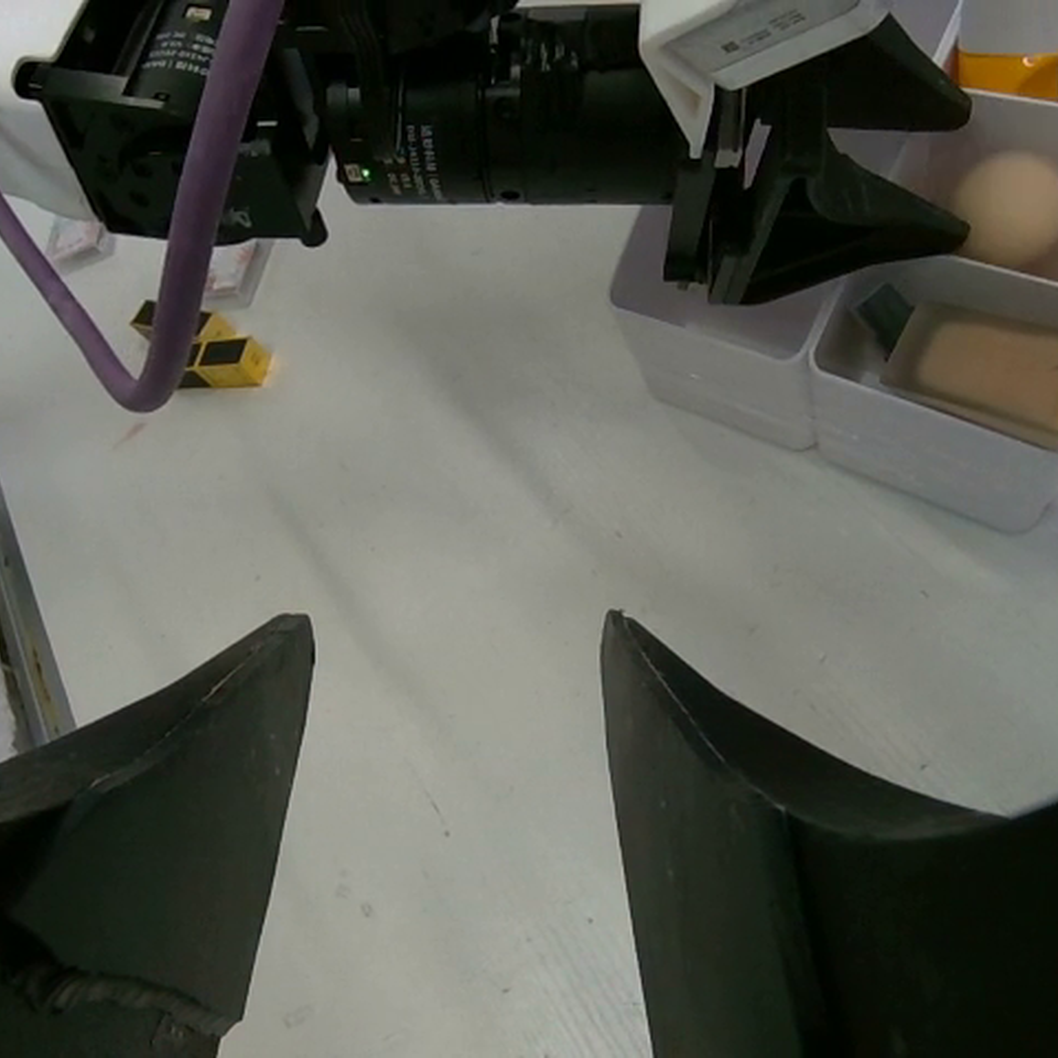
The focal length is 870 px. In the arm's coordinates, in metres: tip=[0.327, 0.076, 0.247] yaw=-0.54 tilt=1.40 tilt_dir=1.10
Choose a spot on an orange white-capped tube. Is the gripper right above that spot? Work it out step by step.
Orange white-capped tube: pixel (1012, 45)
Going straight down, the gripper lands at: (678, 850)
Offset right in the image ~ 0.158 m
Offset up in the image ~ 0.229 m
Image right, in the arm's axes = (cos(yaw), sin(yaw)) = (cos(-0.54), sin(-0.54)) = (0.858, -0.514)
Image up, in the arm's axes = (-sin(yaw), cos(yaw)) = (0.514, 0.858)
Move = offset right * image right + offset up * image up = 0.158 * (0.858, -0.514) + 0.229 * (0.514, 0.858) = (0.253, 0.115) m
Goal = tip + move = (0.327, 0.076) + (0.253, 0.115) = (0.580, 0.191) m
Distance to move = sqrt(0.253**2 + 0.115**2) = 0.278 m
Lined up (within 0.02 m)? 0.278 >= 0.02, so no
